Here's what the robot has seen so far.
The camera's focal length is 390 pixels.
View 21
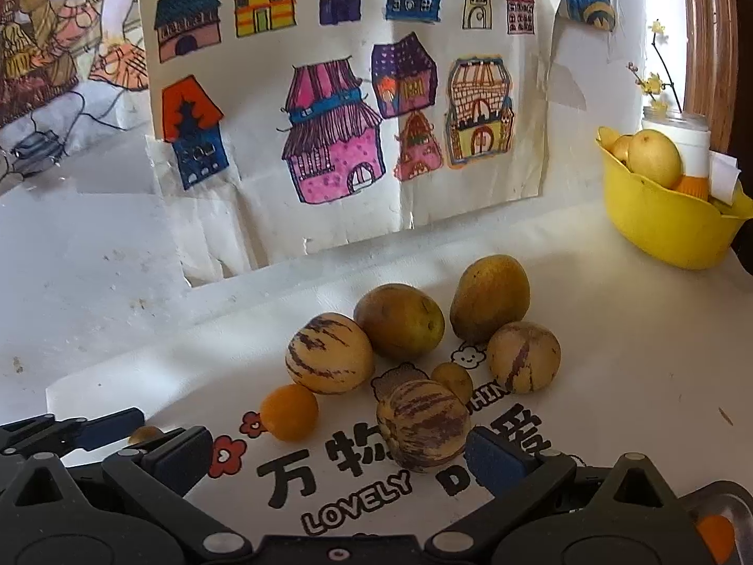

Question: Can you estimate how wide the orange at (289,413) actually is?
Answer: Close to 3.5cm.

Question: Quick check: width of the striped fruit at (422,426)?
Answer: Something like 4.5cm.

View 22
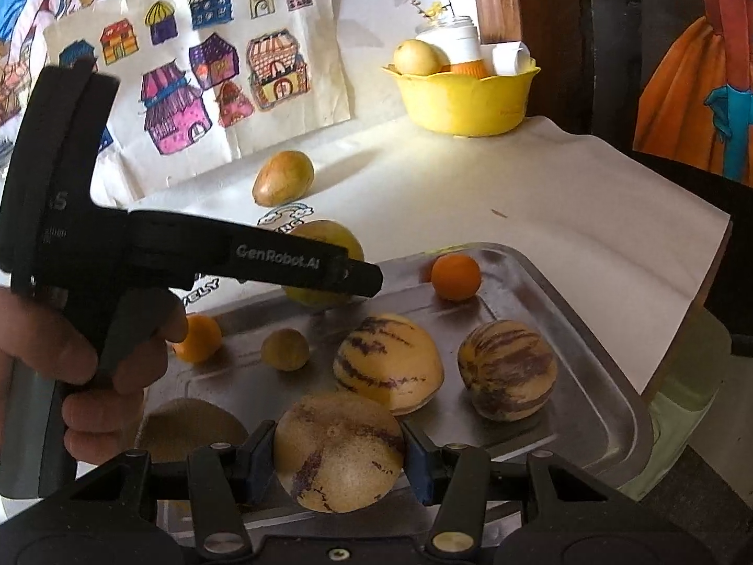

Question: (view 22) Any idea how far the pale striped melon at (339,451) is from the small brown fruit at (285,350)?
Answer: I'd say 12.9cm.

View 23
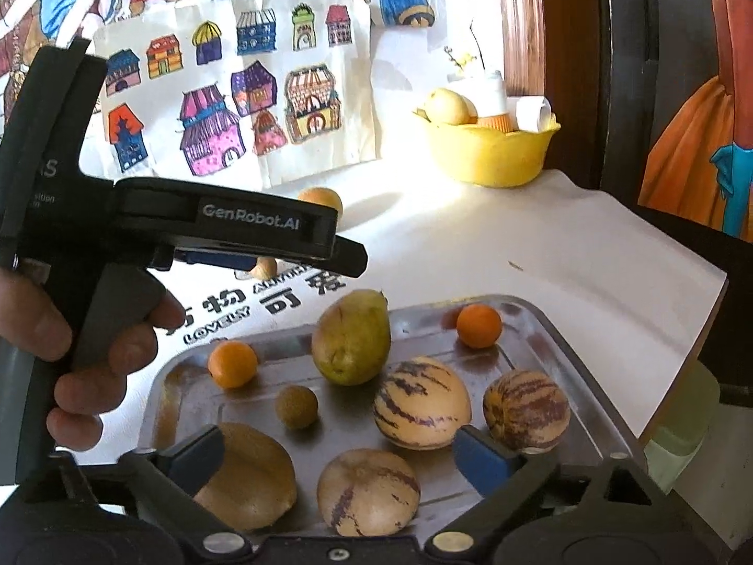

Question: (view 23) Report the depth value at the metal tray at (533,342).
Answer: Somewhere near 27.2cm.

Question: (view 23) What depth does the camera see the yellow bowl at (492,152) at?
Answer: Estimated at 42.5cm.

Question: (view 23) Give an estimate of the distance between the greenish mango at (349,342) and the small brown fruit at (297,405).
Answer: Estimated: 5.1cm.

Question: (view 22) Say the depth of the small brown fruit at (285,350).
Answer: It's 23.5cm away.

